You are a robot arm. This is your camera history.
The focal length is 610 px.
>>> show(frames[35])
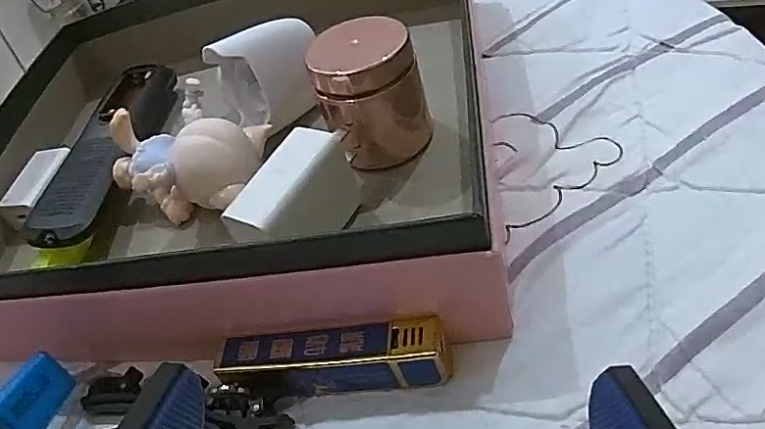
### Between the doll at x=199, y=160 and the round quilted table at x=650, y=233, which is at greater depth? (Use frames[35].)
The doll.

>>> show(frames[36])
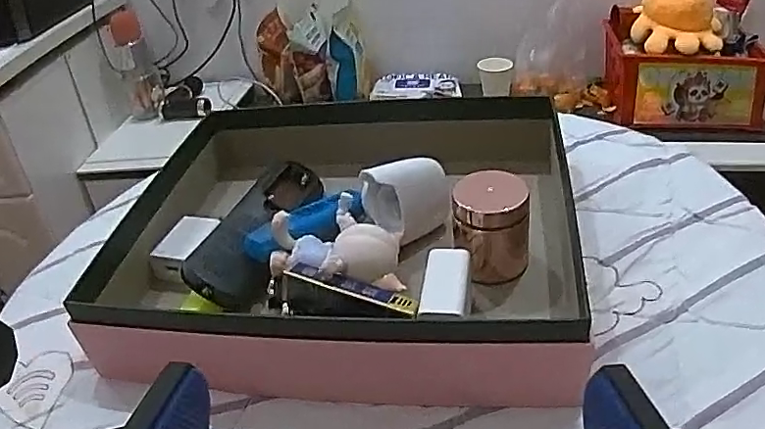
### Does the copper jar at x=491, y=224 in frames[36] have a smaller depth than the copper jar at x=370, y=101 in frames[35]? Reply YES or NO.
NO.

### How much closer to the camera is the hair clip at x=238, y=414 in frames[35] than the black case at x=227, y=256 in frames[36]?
17.3 centimeters.

